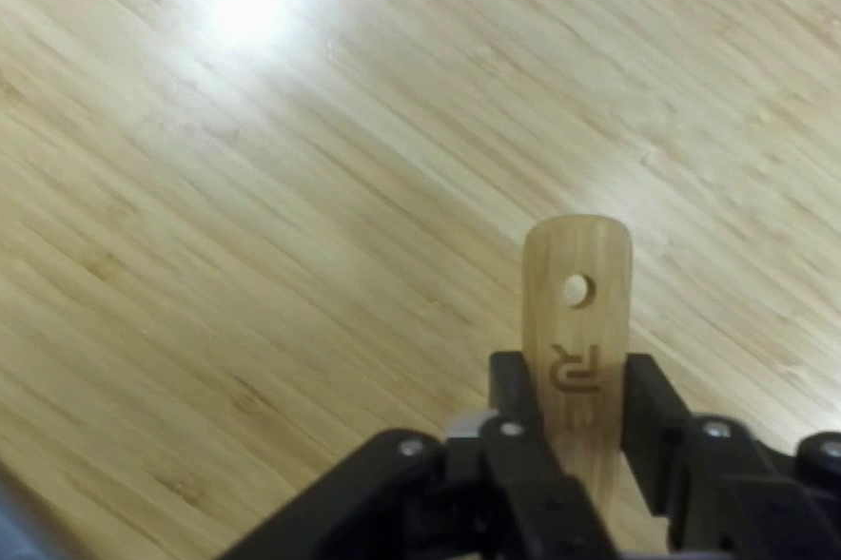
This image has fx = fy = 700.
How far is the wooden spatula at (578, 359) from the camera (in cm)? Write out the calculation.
True size ≈ 2.3 cm
Endpoints: (525, 357), (624, 362)
Size in pixels = √((624 − 525)² + (362 − 357)²) = 99 px
Depth = focal length × true size ÷ size in pixels = 700 × 2.3 ÷ 99 = 16.3 cm
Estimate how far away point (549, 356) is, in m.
0.158
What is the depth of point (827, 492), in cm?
11.6
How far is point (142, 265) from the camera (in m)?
0.209
